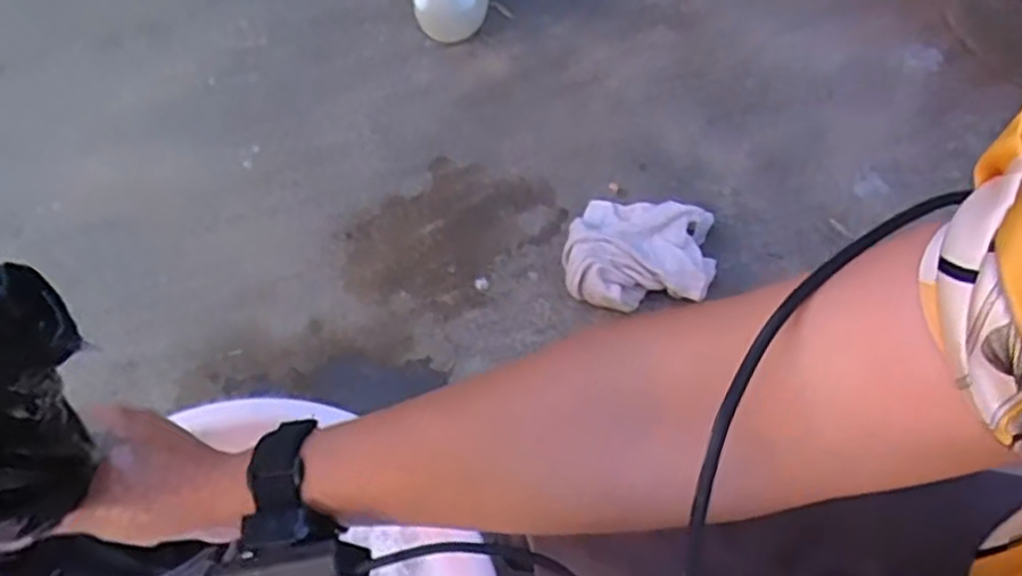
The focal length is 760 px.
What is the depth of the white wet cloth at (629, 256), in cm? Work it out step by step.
Edges: (561, 261), (716, 261)
Physical size ≈ 20.0 cm
Apparent size = 716 - 561 = 155 px
Depth = focal length * physical size / apparent size = 760 * 20.0 / 155 = 98.1 cm
